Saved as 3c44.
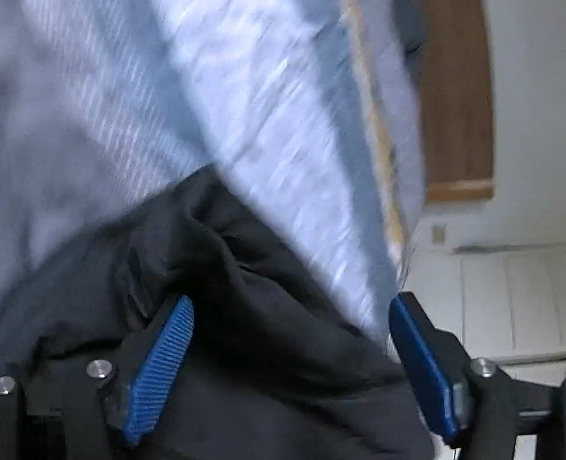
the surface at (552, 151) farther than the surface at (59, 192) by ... 1277 millimetres.
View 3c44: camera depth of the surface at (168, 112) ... 242 millimetres.
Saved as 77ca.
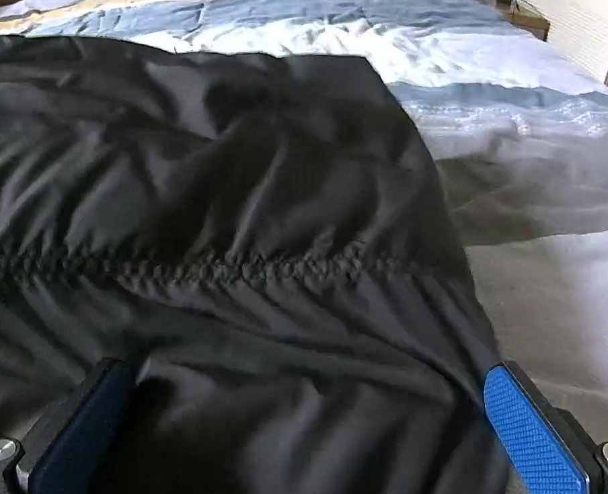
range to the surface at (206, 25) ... 653 millimetres.
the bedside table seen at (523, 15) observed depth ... 1317 millimetres.
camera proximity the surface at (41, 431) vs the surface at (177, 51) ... The surface at (41, 431).
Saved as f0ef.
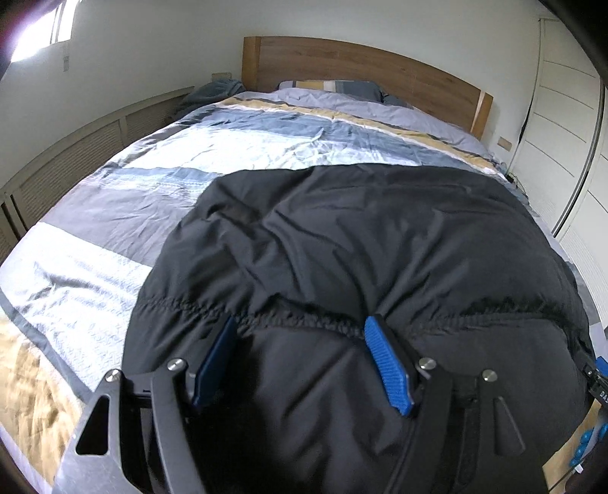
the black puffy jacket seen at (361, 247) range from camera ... 140 millimetres.
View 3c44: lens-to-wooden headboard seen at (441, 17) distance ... 1161 millimetres.
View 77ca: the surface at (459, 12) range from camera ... 788 millimetres.
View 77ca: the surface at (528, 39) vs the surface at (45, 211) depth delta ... 563 millimetres.
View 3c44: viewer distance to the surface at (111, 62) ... 186 millimetres.
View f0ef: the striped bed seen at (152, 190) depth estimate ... 375 millimetres.
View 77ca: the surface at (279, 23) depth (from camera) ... 641 millimetres.
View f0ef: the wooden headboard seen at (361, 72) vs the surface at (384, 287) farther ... The wooden headboard seen at (361, 72).
